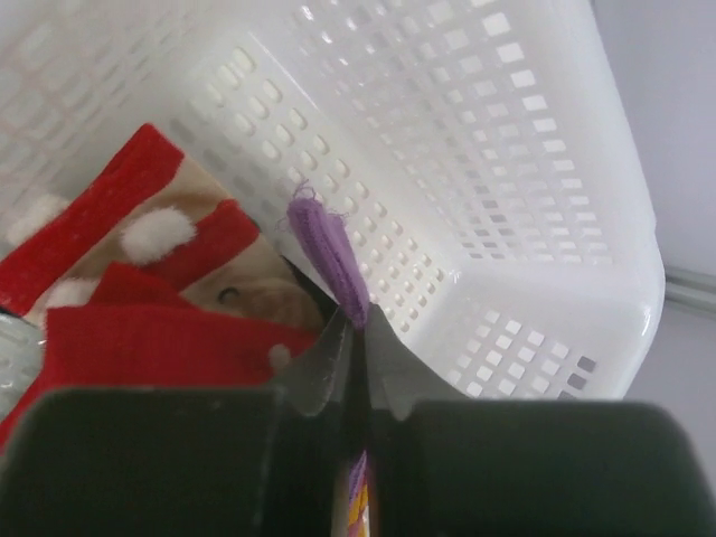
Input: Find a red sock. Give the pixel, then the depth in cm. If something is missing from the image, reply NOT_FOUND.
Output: [168, 345], 12.7 centimeters
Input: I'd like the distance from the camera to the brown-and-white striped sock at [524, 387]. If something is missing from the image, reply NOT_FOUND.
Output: NOT_FOUND
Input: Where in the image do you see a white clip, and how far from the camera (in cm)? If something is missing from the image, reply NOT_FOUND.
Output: NOT_FOUND
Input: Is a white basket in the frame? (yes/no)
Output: yes
